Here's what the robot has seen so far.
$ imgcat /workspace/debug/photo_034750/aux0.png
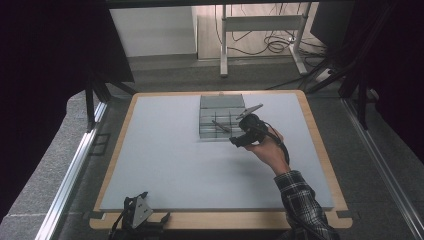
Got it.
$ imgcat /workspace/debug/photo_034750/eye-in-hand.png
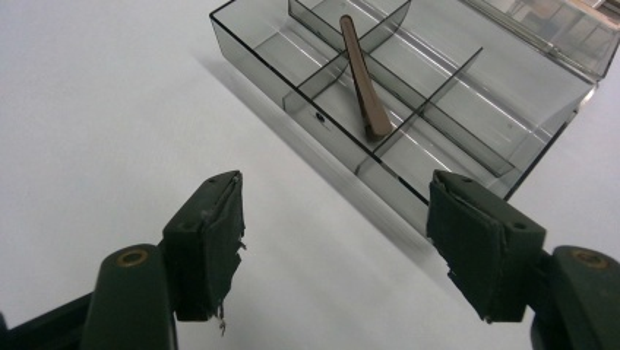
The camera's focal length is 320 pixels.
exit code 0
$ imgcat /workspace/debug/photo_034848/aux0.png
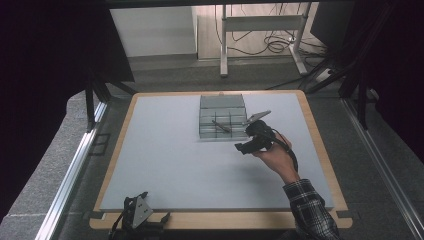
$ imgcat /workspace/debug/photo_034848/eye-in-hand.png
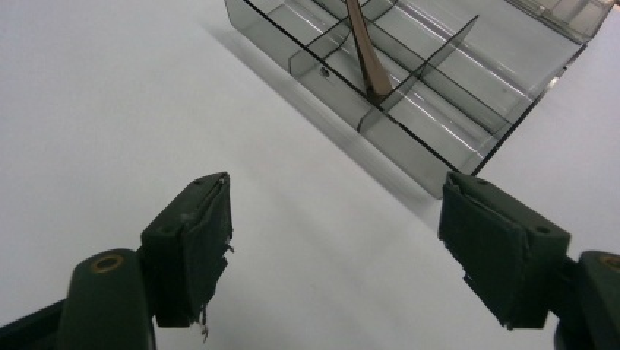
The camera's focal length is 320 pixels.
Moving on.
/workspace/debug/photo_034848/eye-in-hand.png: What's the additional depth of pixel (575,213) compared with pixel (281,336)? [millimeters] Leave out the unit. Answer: 29
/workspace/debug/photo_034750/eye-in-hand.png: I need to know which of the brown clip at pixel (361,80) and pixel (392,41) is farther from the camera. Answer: pixel (392,41)
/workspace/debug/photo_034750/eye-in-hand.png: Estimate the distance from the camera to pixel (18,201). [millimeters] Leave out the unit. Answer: 181
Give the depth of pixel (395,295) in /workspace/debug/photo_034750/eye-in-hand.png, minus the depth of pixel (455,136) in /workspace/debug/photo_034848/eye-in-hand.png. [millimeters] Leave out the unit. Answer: -30
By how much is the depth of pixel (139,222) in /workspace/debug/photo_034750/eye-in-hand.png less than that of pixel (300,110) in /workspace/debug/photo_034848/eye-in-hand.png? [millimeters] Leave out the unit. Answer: 29
